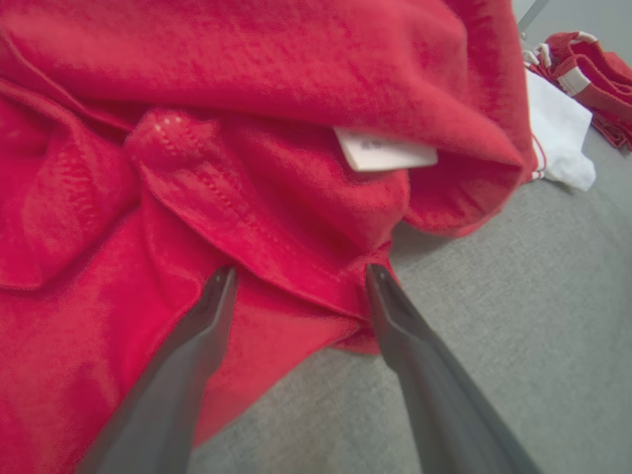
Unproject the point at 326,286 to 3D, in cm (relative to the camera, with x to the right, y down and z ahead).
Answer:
(0.4, 1.7, 10.8)

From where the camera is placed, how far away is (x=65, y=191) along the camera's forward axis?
88 millimetres

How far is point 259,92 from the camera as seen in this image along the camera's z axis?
0.083 metres

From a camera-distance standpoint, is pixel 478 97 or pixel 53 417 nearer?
pixel 53 417

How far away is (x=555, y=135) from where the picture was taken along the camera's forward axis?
0.248 m

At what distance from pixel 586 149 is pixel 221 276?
0.339m

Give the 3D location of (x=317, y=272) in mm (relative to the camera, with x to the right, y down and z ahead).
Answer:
(1, 12, 109)

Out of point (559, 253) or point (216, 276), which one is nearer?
point (216, 276)

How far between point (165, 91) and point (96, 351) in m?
0.073

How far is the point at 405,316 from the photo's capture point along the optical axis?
81mm

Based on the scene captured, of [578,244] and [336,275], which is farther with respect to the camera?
[578,244]

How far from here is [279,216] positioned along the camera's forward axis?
0.342 ft

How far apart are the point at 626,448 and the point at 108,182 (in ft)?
0.810

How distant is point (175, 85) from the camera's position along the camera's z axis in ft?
0.274

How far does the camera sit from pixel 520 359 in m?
0.138

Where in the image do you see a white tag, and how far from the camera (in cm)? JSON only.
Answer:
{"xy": [387, 151], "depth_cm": 9.3}

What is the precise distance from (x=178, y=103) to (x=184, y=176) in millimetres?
20

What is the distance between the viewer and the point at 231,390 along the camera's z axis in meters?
0.087
